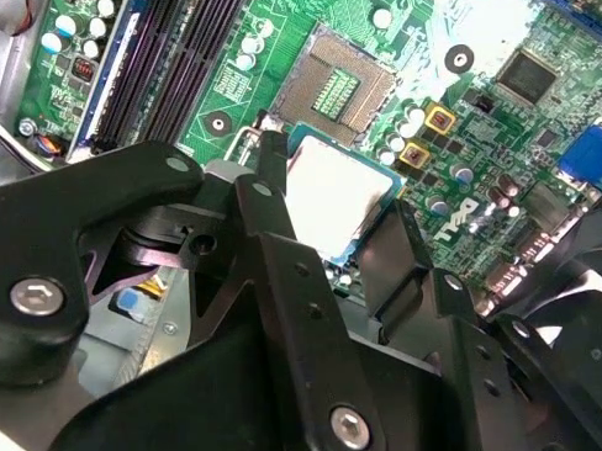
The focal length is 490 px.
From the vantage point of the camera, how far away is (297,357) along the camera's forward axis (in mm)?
69

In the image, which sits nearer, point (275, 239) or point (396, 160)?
point (275, 239)

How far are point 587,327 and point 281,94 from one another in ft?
0.472

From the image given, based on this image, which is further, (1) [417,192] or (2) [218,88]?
(1) [417,192]

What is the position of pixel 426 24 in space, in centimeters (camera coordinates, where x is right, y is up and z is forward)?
(5.0, 8.1, 19.6)

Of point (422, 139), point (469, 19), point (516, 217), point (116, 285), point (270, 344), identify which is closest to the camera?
point (270, 344)

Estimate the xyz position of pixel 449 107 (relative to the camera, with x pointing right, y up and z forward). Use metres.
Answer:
(0.065, 0.051, 0.212)

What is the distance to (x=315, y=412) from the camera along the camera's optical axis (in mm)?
62

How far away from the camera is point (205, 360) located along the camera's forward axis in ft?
0.230

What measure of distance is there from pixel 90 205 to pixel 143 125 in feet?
0.460

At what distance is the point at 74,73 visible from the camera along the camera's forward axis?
198 mm

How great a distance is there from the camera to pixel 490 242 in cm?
24.6

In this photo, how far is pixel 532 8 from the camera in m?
0.193

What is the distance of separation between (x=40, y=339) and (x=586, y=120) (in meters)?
0.230

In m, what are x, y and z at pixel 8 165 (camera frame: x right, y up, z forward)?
(-0.144, 0.029, 0.236)

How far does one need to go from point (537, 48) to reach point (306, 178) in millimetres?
124

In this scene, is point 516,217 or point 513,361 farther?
point 516,217

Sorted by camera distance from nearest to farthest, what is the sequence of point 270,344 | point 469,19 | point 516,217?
point 270,344 → point 469,19 → point 516,217

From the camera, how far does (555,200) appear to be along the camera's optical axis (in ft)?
0.698

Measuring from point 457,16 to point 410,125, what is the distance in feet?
0.151

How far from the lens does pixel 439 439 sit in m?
0.079

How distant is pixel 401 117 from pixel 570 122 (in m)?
0.075

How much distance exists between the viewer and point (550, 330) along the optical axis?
18.1cm
